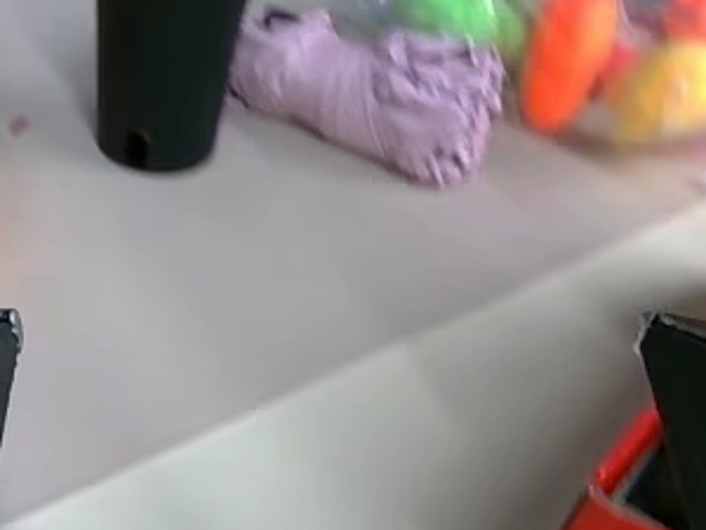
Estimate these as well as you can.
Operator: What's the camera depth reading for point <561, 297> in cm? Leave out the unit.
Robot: 44.2
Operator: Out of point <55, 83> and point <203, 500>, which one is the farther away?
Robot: point <55, 83>
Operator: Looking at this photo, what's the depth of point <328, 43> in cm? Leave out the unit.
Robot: 49.6
